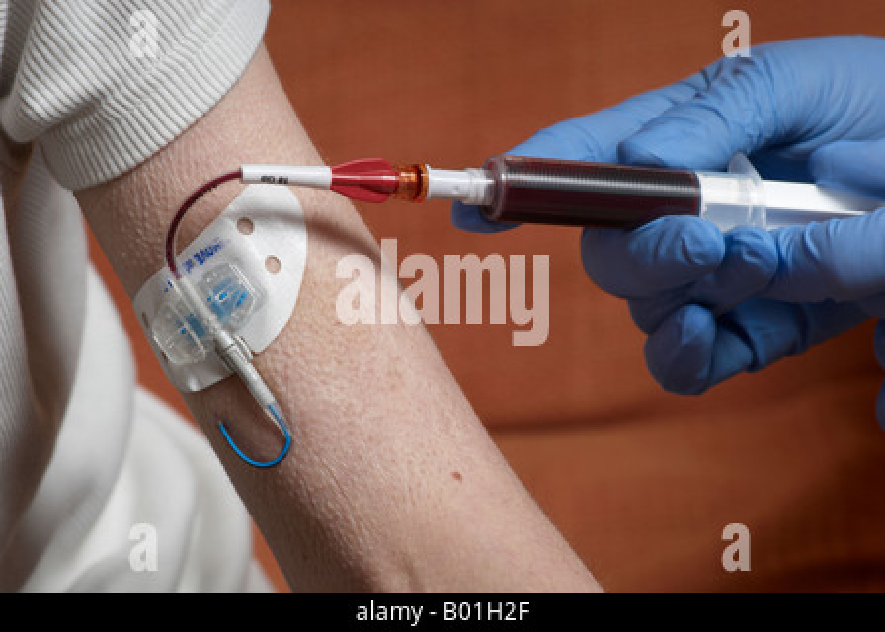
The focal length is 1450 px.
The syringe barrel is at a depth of 37.2 centimeters.
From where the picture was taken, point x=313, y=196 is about 36.1 centimeters away.
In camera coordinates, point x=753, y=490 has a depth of 55.1 centimeters.
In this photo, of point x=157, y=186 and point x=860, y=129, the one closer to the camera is point x=157, y=186.
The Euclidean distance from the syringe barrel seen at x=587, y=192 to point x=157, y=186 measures 10.9 centimeters.
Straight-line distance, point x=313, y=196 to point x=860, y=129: 18.9 centimeters.
